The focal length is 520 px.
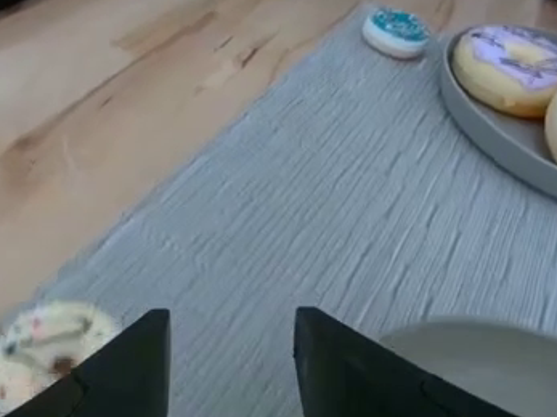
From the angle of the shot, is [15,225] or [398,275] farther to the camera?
[398,275]

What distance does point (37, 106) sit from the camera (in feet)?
0.88

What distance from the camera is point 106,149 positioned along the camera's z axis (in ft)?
0.86

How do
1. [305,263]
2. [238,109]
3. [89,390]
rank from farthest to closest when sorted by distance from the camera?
[238,109] > [305,263] > [89,390]

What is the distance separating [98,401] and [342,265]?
199 mm

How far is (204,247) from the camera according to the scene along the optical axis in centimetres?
23.6

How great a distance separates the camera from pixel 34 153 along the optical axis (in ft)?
0.81

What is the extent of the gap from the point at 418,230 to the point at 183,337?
0.470ft

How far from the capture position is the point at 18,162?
238 millimetres

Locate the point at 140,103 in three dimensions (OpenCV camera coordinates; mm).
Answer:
(-79, -60, 294)

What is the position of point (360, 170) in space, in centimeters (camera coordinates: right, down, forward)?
(4.4, -2.1, 30.7)

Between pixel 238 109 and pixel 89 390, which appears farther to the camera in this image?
pixel 238 109

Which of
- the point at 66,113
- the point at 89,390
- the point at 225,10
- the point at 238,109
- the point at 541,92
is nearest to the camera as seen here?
the point at 89,390

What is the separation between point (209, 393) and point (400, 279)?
4.47 inches

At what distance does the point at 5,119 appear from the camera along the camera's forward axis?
0.837 ft

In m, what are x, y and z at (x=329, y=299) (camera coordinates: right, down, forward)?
(0.022, 0.041, 0.238)

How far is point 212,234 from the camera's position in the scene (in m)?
0.24

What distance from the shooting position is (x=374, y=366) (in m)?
0.08

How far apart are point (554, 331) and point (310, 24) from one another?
10.67 inches

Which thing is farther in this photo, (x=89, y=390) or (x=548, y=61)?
(x=548, y=61)

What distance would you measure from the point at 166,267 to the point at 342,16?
11.71 inches

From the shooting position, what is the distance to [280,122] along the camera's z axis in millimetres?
318

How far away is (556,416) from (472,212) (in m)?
0.12
